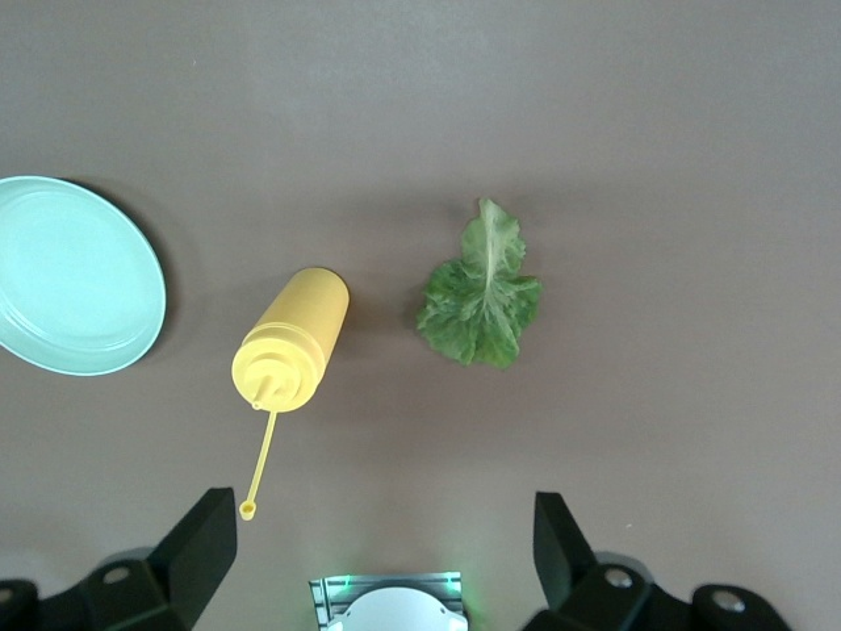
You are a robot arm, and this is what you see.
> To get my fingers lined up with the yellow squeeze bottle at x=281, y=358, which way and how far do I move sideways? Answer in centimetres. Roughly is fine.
left: 9 cm
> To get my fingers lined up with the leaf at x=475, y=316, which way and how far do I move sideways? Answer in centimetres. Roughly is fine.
right: 6 cm
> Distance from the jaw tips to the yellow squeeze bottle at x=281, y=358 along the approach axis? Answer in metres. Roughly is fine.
approximately 0.19 m
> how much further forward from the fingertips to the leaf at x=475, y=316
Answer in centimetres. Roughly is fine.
approximately 35 cm
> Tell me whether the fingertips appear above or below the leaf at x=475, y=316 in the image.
below
